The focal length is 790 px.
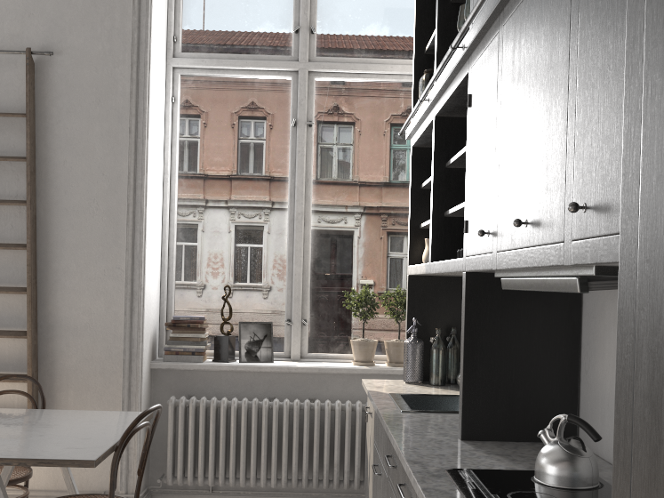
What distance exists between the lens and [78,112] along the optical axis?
4.68 m

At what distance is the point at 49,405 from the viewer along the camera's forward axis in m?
4.61

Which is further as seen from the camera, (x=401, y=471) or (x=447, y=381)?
(x=447, y=381)

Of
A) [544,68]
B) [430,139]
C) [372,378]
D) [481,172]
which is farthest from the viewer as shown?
[372,378]

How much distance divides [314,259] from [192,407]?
1.24 m

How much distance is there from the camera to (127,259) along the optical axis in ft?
15.2

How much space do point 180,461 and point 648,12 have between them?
4363mm

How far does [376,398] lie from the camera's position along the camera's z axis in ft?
11.8

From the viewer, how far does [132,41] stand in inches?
184

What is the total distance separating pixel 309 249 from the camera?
518 cm

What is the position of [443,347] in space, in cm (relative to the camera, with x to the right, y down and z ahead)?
(58, 52, 412)

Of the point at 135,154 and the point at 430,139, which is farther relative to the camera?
the point at 135,154

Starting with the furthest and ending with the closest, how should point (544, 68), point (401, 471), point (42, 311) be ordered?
point (42, 311) > point (401, 471) > point (544, 68)

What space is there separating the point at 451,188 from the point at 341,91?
194cm

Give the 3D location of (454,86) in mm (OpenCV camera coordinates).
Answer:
(469, -620, 3057)

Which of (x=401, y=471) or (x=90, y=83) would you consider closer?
(x=401, y=471)

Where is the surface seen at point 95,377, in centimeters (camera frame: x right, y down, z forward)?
(-140, 76, 462)

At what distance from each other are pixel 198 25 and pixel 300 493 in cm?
310

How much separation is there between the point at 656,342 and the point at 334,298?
4455 millimetres

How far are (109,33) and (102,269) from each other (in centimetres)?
139

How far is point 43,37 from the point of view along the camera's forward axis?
469 cm

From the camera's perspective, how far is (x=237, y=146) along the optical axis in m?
5.21

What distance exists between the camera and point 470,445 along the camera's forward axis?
2602mm
